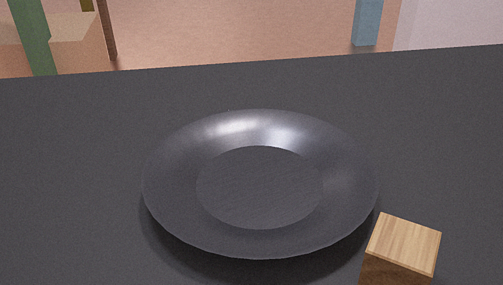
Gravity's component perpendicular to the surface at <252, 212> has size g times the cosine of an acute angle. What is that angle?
0 deg

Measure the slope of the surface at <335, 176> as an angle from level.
26 deg

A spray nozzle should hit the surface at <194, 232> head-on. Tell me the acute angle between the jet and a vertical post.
25 deg

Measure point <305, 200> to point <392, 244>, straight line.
7.9 centimeters

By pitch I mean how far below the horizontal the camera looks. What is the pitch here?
35 deg

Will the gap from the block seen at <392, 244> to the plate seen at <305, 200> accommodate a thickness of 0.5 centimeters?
yes

